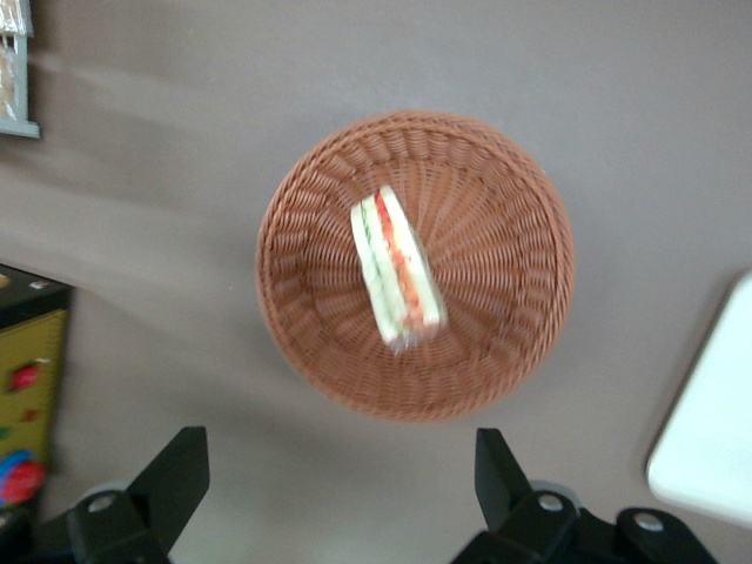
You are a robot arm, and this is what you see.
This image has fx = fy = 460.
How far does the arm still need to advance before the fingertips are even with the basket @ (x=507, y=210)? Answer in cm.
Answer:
29.6 centimetres
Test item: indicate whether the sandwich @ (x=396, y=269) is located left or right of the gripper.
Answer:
right
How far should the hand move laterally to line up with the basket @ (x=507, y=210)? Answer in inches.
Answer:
right 5.4 inches
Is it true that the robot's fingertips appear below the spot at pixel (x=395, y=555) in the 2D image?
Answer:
no
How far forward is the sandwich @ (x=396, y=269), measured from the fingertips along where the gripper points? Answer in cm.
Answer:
22.4 centimetres
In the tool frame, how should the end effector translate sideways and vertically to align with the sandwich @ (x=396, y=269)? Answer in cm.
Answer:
right 2.8 centimetres and up 3.1 centimetres
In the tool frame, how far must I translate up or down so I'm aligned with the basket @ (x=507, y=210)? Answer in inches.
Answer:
up 3.1 inches
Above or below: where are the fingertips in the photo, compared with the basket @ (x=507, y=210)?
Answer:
below
